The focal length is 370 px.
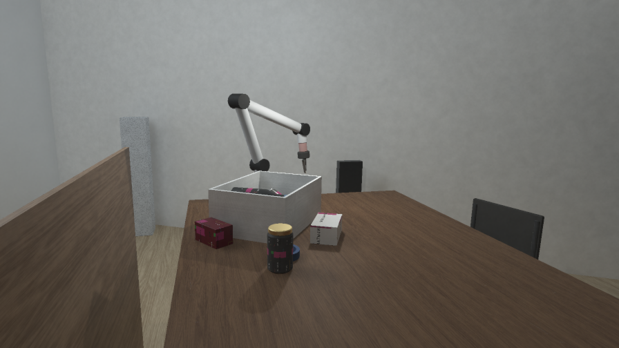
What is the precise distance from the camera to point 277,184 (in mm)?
1684

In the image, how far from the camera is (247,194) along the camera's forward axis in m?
1.291

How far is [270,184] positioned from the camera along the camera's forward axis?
1.696m

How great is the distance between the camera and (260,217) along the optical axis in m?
1.291

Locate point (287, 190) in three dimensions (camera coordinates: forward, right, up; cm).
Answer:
(167.4, -10.0, -7.6)

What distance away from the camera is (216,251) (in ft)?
4.004

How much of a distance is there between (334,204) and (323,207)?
8.5cm

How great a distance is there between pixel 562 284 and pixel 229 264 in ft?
3.119

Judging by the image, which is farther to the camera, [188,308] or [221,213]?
[221,213]

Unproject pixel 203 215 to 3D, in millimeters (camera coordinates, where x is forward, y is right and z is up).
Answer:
(1593, -451, -178)

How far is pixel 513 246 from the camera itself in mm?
2132

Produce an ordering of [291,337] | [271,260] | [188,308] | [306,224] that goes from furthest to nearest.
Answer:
[306,224] → [271,260] → [188,308] → [291,337]

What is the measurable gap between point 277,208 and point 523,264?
2.621 feet

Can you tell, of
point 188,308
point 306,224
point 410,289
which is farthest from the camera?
point 306,224

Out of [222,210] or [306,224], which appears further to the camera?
[306,224]

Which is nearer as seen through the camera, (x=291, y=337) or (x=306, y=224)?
(x=291, y=337)

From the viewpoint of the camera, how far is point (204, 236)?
127.6 cm

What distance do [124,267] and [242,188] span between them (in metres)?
0.622

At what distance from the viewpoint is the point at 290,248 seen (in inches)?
42.06

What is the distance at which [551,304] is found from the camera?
938 millimetres

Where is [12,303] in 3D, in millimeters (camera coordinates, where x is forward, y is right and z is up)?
(679, -539, -235)

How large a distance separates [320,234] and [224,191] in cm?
36.7

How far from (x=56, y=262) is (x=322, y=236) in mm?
761
